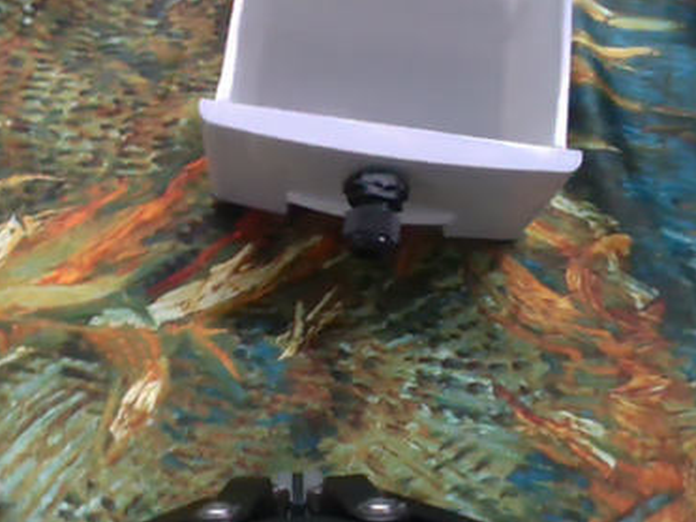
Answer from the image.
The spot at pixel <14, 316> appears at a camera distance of 16.3 inches.
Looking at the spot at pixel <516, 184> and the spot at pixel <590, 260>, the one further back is the spot at pixel <590, 260>.
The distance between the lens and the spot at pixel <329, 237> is 17.6 inches.
